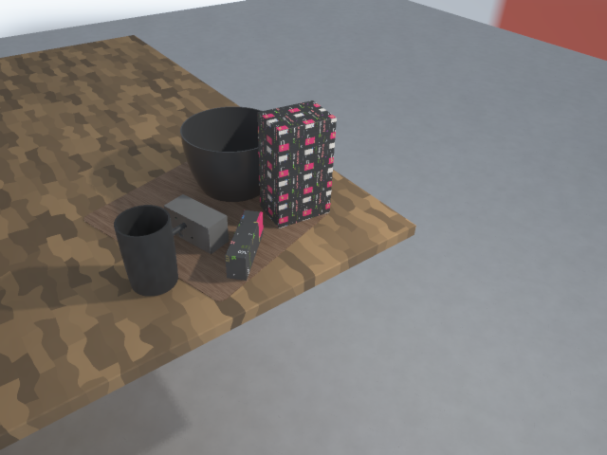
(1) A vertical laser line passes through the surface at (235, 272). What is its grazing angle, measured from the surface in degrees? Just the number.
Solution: 0
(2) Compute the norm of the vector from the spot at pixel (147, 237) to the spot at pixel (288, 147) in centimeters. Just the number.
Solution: 28.5
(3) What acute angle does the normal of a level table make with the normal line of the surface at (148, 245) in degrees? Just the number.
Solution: 90
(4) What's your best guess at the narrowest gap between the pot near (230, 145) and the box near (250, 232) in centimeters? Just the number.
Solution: 8.0
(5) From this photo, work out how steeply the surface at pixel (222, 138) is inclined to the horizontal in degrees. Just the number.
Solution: 78
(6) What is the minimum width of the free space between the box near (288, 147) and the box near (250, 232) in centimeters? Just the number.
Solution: 3.4
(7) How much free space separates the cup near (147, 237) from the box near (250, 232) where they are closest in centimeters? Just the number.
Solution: 7.9
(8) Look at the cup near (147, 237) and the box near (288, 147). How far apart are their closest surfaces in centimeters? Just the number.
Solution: 20.8
